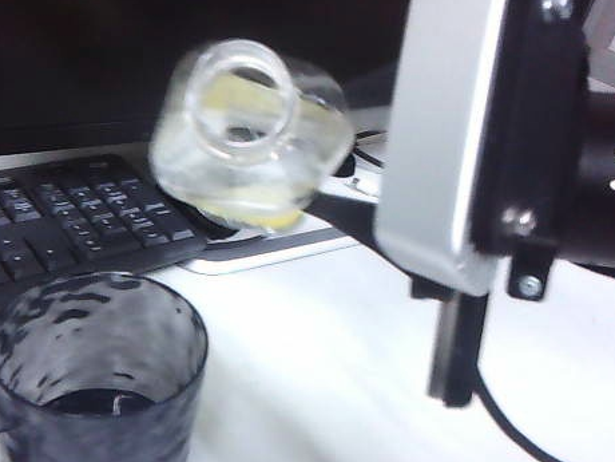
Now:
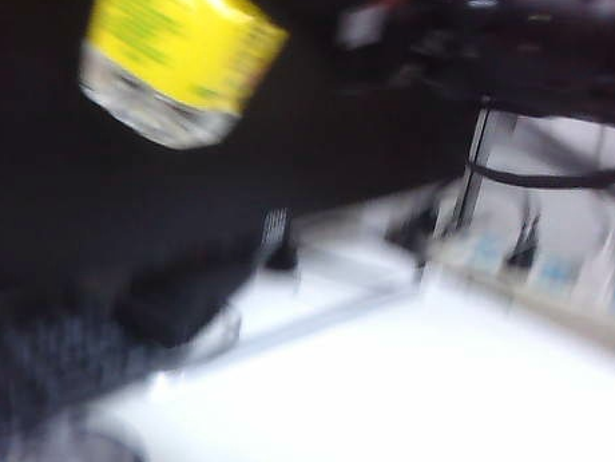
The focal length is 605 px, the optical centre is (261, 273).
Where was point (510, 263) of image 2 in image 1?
hidden
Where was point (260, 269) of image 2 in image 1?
hidden
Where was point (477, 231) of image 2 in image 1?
hidden
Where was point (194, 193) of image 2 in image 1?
hidden
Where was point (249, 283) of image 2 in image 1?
hidden
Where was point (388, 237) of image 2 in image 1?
hidden
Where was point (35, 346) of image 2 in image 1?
[75, 206]
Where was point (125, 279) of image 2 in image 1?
hidden
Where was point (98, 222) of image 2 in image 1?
[154, 71]
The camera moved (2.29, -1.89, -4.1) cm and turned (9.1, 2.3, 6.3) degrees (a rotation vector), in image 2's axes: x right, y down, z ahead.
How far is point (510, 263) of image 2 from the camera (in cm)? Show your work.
In image 1: hidden, so can't triangulate
Depth ≈ 73.8 cm
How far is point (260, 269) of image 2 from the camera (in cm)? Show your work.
In image 1: hidden, so can't triangulate
Depth ≈ 62.5 cm
